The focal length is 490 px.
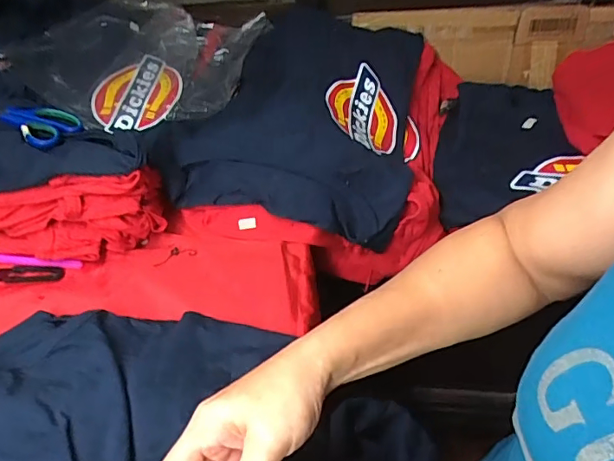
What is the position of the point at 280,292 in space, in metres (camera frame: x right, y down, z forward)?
(-0.031, 0.071, 0.557)

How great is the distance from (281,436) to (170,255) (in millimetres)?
331

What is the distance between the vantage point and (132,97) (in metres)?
0.734

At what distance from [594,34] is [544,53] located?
95mm

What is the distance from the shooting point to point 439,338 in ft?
1.246

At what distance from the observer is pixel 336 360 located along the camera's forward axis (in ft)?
1.088

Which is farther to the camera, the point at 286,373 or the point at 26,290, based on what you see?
the point at 26,290

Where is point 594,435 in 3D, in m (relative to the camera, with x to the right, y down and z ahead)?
(0.119, 0.085, 0.212)

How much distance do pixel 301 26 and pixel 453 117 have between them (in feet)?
0.998

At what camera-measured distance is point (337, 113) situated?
765mm

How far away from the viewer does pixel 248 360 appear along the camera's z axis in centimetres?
47.5

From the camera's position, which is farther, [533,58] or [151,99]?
[533,58]

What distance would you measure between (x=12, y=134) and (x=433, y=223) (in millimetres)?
556

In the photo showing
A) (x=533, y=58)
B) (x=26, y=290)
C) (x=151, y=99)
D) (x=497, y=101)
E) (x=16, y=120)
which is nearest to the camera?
(x=26, y=290)

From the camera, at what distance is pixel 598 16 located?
992mm

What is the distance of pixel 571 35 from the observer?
100.4cm

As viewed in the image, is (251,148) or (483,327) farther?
(251,148)

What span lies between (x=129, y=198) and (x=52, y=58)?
34.7 centimetres

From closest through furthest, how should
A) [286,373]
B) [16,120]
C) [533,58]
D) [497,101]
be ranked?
1. [286,373]
2. [16,120]
3. [497,101]
4. [533,58]

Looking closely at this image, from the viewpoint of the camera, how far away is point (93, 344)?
17.58 inches

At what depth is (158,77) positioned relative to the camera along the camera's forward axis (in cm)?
76.2

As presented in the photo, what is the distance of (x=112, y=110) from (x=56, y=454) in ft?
1.648

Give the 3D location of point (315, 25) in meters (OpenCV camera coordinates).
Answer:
(0.014, -0.347, 0.832)
